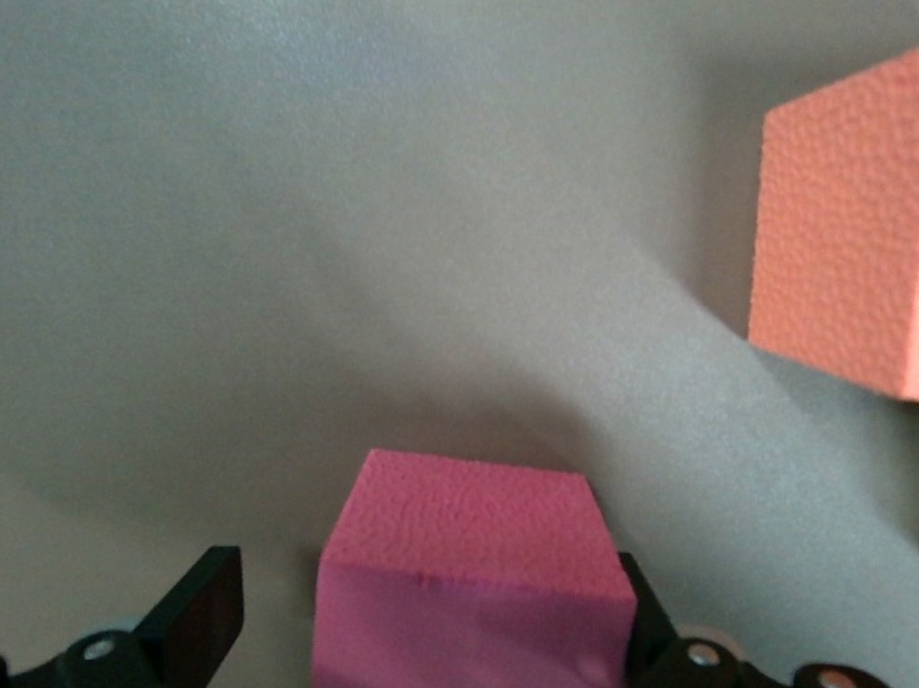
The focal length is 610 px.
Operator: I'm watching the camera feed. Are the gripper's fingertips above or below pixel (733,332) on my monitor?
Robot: Below.
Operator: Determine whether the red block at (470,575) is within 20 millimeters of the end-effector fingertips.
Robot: No.
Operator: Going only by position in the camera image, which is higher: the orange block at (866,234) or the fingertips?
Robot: The orange block at (866,234).
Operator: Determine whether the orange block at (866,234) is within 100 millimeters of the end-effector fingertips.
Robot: No.
